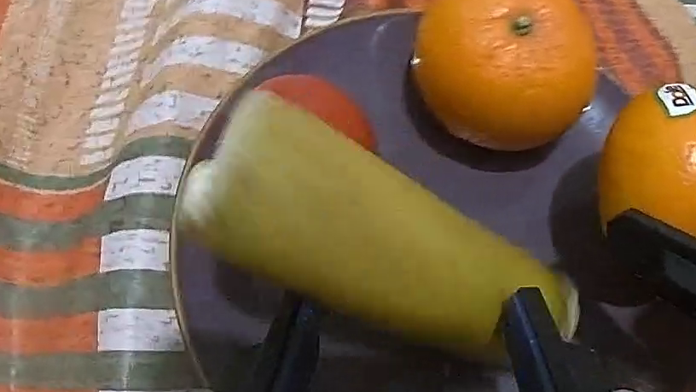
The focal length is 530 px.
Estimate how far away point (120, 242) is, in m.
0.142
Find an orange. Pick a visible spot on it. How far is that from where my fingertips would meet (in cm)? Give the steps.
Where the fingertips would meet: pixel (416, 305), depth ≈ 13.1 cm
Orange: pixel (503, 59), depth ≈ 16.2 cm
Forward = object depth - fingertip depth = 16.2 - 13.1 = 3.1 cm
Right of the fingertips ≈ 2.7 cm
Down from the fingertips ≈ -6.9 cm
Total distance = √(forward² + right² + down²) = √(3.1² + 2.7² + (-6.9)²) = 8.0 cm
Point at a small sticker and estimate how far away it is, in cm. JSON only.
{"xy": [679, 97], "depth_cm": 14.0}
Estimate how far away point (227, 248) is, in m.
0.087
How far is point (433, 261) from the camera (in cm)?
10.8
